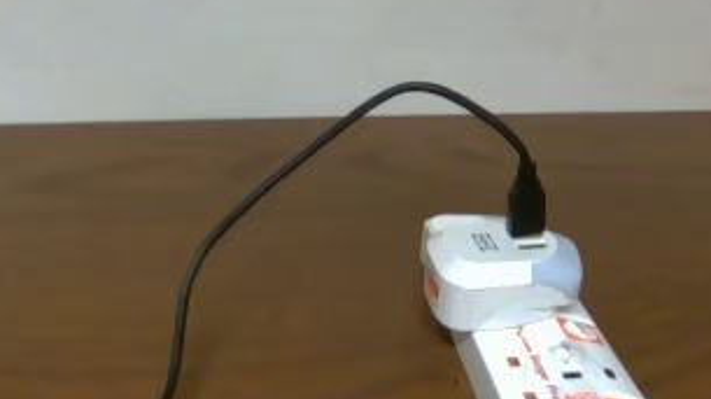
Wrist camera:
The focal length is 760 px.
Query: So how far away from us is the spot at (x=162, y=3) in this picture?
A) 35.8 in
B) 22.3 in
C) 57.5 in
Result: B
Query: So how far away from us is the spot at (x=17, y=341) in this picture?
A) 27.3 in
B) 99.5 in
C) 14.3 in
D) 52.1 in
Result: C
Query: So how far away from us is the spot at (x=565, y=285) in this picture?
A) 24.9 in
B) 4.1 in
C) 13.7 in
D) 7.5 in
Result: C
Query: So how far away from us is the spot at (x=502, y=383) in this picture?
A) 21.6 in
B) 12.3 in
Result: B
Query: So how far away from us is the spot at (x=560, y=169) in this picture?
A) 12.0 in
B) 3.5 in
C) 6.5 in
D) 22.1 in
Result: D
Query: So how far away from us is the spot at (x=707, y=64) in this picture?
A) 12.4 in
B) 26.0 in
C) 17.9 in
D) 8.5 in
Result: B
